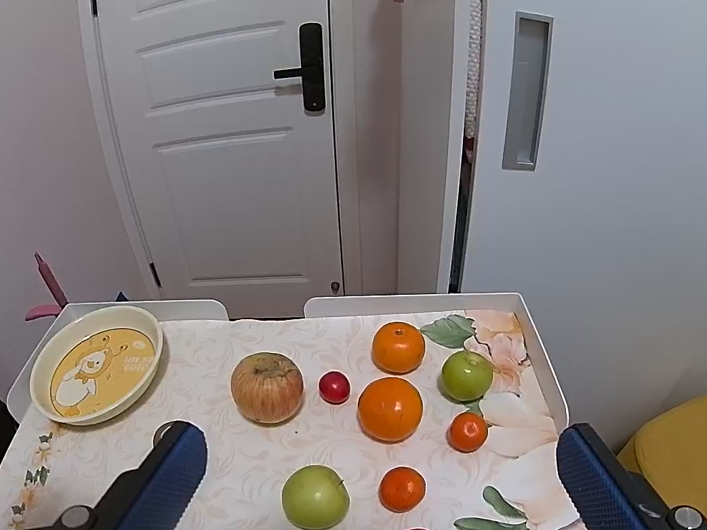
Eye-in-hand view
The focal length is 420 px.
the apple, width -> 71 millimetres
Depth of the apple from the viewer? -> 370 millimetres
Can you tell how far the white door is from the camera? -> 1070 millimetres
